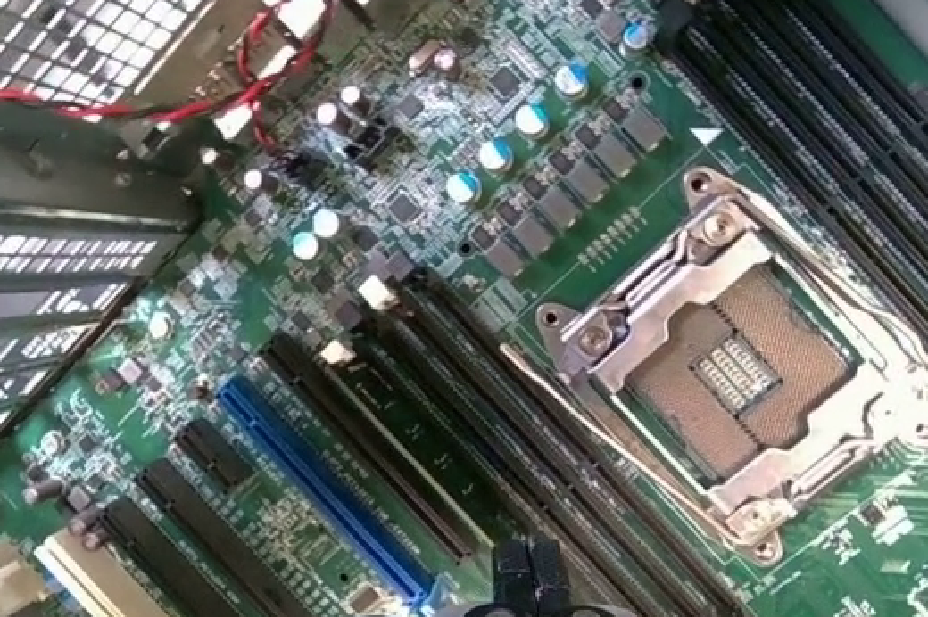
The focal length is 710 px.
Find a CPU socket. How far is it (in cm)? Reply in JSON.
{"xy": [734, 362], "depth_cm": 20.0}
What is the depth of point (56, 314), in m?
0.198
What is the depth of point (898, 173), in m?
0.183
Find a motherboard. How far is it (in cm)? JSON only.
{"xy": [627, 257], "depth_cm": 20.1}
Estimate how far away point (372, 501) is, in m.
0.223
